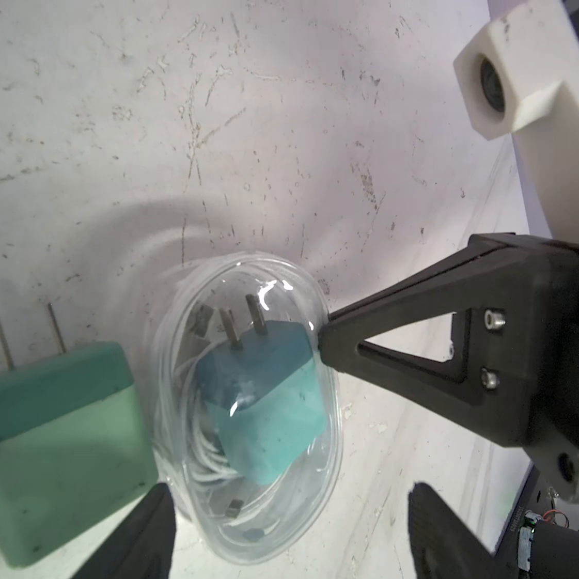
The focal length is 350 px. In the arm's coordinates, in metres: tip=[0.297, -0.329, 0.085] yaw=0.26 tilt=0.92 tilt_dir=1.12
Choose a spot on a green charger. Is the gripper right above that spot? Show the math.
Green charger: pixel (52, 437)
Spot straight below the gripper: (230, 474)
Offset right in the picture ≈ -0.054 m
Offset up in the picture ≈ 0.016 m
Picture right, in the arm's axes = (cos(yaw), sin(yaw)) = (cos(0.26), sin(0.26)) = (0.966, 0.257)
Picture up, in the arm's axes = (-sin(yaw), cos(yaw)) = (-0.257, 0.966)
Move = offset right × picture right + offset up × picture up = -0.054 × (0.966, 0.257) + 0.016 × (-0.257, 0.966) = (-0.056, 0.002) m
Target = tip + move = (0.297, -0.329) + (-0.056, 0.002) = (0.241, -0.327) m
Distance to move = √((-0.056)² + 0.002²) = 0.056 m
Lined up (within 0.02 m)? 0.056 ≥ 0.02, so no
